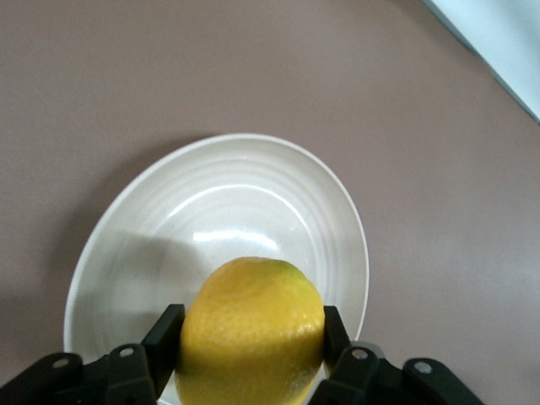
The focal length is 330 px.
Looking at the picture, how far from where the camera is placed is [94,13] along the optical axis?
0.549 feet

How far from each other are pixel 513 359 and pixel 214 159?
52.1cm

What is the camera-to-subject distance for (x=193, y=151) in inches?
6.72

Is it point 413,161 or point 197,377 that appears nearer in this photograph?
point 197,377

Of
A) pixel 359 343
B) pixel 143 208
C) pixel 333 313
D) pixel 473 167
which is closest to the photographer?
pixel 359 343

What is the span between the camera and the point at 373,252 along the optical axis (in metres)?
0.288

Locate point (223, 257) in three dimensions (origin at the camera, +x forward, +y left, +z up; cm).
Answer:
(19.9, 3.0, -3.1)

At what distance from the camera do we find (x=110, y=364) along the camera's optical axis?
10.5cm

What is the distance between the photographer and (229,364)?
0.391ft

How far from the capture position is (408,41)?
0.307 metres

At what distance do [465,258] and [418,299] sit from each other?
0.096m

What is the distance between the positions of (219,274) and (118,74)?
0.121 metres

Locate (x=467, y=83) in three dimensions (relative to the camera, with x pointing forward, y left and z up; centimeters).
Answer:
(36.8, -22.2, 13.9)

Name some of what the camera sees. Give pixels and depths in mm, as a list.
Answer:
- lemon (251, 330): 121 mm

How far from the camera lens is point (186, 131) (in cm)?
19.5

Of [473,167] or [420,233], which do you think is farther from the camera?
[473,167]

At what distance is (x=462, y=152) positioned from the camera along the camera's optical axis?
0.366m

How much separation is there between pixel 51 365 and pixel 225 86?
170 mm
